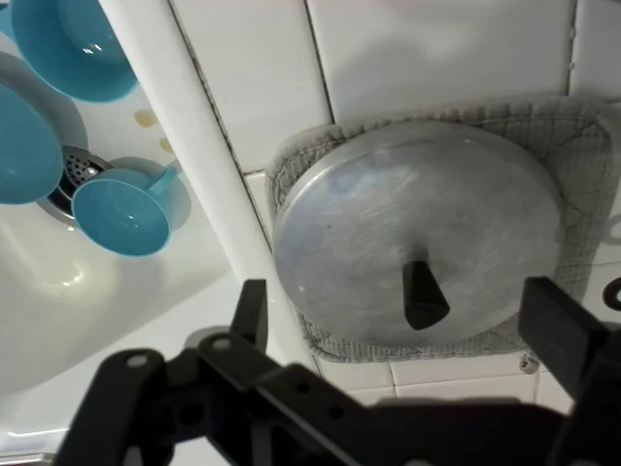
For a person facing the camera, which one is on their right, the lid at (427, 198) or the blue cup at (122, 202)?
The blue cup.
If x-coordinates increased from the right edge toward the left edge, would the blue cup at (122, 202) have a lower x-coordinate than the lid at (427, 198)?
No.
